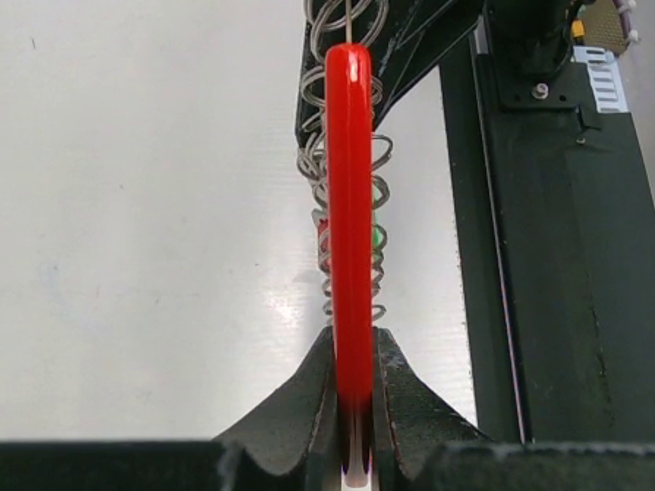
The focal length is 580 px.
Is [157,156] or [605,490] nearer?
[605,490]

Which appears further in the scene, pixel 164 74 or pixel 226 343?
pixel 164 74

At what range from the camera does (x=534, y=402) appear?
0.39 metres

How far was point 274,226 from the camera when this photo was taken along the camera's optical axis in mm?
441

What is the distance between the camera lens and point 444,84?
0.50 metres

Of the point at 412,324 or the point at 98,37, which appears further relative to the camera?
the point at 98,37

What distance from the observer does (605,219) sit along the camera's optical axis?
1.470ft

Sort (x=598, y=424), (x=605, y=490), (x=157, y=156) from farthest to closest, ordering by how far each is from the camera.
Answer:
(x=157, y=156) → (x=598, y=424) → (x=605, y=490)

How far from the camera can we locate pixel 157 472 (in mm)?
33

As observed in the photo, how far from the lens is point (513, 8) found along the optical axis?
18.66 inches

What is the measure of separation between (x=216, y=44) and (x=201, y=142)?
3.86 inches

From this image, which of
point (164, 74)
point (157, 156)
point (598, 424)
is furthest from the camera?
point (164, 74)

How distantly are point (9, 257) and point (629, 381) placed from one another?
0.46 meters

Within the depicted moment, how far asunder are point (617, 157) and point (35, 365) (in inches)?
18.61

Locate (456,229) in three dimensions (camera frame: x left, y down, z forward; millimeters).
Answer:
(-102, -13, 450)

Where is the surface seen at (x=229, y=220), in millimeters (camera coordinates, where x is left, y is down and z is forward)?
(74, -18, 442)

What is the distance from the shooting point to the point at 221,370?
39.7cm

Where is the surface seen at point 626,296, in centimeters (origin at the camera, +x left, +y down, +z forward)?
(-22.8, 3.9, 42.3)

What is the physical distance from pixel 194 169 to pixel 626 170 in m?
0.35

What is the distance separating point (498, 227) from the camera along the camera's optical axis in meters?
0.45

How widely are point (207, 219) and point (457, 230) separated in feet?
0.63

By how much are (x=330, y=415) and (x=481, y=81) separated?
460 mm

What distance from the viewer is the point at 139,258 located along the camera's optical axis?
42.8 cm
